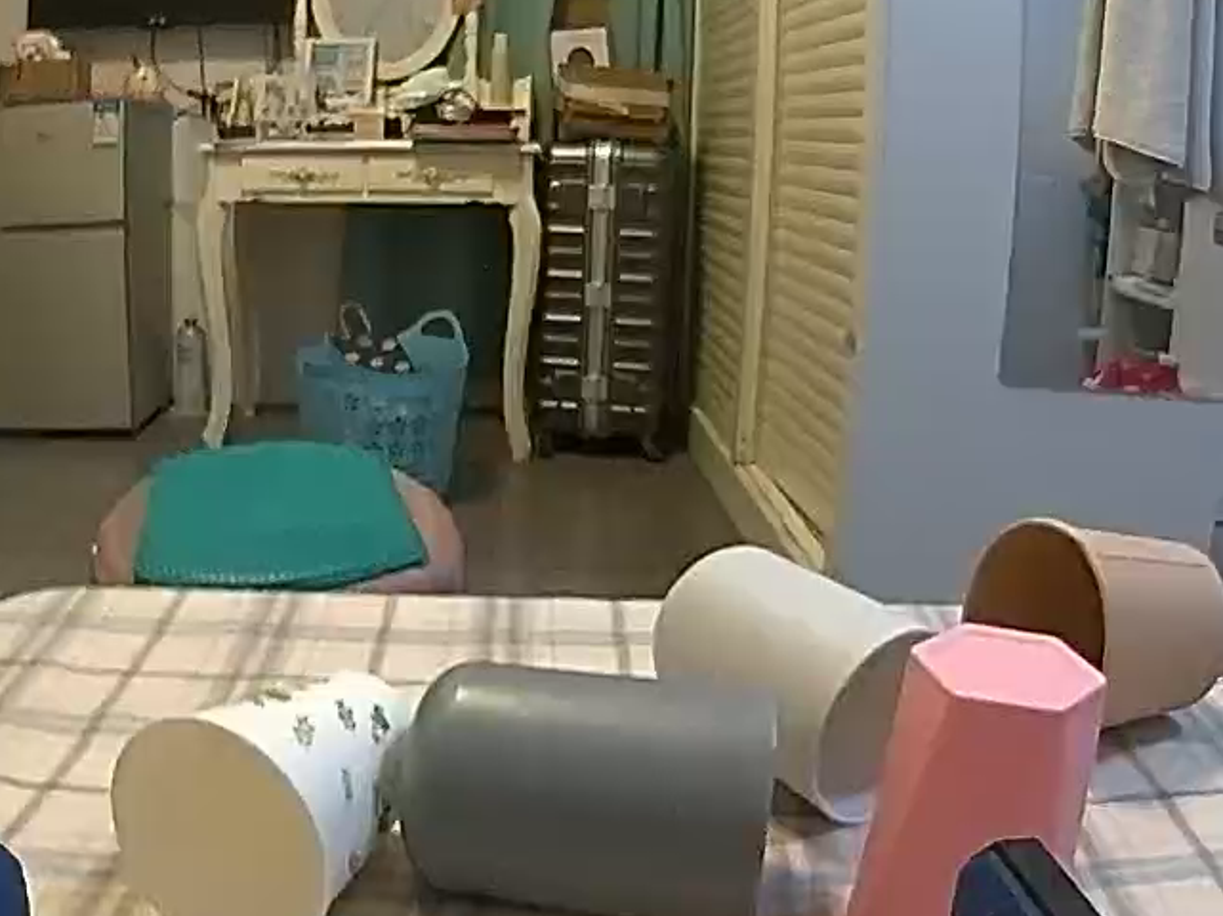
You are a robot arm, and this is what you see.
(1) If a laser dot intended for the grey cup at <544, 791> fell on the tan cup at <1138, 609>, would the dot be off to the right or left of where it should be?
(a) right
(b) left
Solution: a
(2) From the point of view of a person staring straight into this camera, is the tan cup at <1138, 609> toward their right or left?
(a) left
(b) right
Solution: a
(3) Would pushing the grey cup at <544, 791> away from the white cup at <247, 815> send it rightward in this image?
(a) no
(b) yes
Solution: b
(4) Would the white cup at <247, 815> have to move leftward in the picture to reach its centre?
(a) yes
(b) no
Solution: b
